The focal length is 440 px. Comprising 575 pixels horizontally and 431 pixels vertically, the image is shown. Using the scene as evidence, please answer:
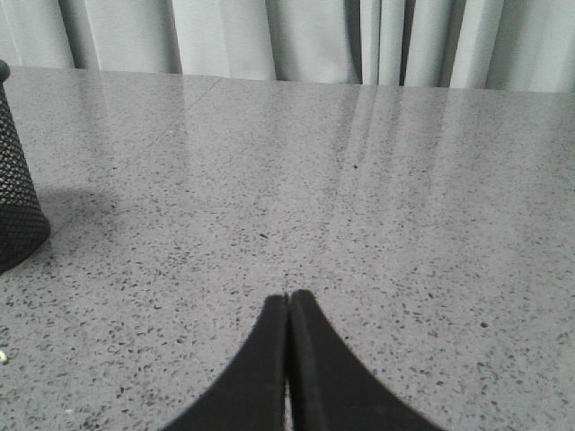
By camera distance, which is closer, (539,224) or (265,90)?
(539,224)

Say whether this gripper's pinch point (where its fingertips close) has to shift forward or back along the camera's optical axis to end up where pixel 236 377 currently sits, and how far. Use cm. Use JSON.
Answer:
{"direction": "back", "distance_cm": 4.2}

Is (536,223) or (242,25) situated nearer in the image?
(536,223)

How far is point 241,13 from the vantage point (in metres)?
0.566

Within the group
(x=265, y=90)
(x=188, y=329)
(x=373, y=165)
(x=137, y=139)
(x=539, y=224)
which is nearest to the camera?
(x=188, y=329)

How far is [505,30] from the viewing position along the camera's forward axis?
56.9cm

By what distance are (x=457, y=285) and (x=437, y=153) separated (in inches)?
7.08

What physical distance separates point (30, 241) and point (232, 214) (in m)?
0.116

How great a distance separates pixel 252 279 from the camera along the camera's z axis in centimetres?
23.3

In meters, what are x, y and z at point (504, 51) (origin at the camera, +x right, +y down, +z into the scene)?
(0.279, -0.202, 0.581)

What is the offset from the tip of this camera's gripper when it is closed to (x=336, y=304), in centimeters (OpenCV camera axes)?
(2.2, 1.7, 10.0)

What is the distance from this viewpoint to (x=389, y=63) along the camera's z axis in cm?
58.1

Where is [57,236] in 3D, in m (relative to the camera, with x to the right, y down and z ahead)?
(-0.139, 0.018, 0.265)

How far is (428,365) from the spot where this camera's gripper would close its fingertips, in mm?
96

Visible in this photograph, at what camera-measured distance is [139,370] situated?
18.2 cm

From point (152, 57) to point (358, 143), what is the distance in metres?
0.365

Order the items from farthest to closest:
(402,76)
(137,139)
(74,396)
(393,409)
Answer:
1. (402,76)
2. (137,139)
3. (74,396)
4. (393,409)

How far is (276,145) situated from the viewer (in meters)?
0.394

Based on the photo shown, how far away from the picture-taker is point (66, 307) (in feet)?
0.700

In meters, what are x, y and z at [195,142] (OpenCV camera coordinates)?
(-0.087, -0.058, 0.400)

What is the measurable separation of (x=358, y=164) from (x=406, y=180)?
44 millimetres

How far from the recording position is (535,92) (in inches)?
21.85

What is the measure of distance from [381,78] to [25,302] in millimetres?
503

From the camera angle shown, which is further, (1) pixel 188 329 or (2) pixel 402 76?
(2) pixel 402 76

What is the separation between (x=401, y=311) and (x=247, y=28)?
1.548 feet

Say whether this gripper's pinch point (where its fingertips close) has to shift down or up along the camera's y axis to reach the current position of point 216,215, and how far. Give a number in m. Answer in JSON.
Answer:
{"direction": "up", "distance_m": 0.026}

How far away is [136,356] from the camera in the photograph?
0.189 metres
